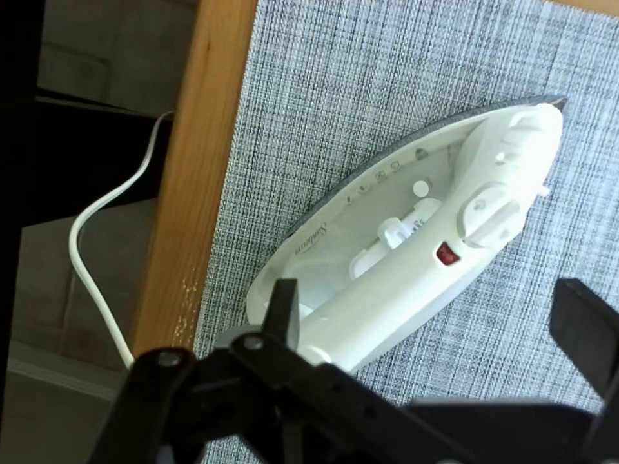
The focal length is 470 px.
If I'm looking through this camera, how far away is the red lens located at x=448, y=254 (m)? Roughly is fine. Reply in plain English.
Seen from the camera, the red lens located at x=448, y=254 lies at a depth of 0.23 m.
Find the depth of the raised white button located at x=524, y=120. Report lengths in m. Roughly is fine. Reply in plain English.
The range from the camera to the raised white button located at x=524, y=120 is 0.25 m.
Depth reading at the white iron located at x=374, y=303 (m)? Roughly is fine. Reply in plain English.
The white iron located at x=374, y=303 has a depth from the camera of 0.25 m.
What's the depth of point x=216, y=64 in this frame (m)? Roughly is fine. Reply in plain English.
The z-distance from the camera to point x=216, y=64 is 0.33 m.
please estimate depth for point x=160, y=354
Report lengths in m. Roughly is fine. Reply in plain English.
The distance between the lens and point x=160, y=354 is 0.11 m.
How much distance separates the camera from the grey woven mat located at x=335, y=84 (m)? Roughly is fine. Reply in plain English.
Seen from the camera, the grey woven mat located at x=335, y=84 lies at a depth of 0.32 m.
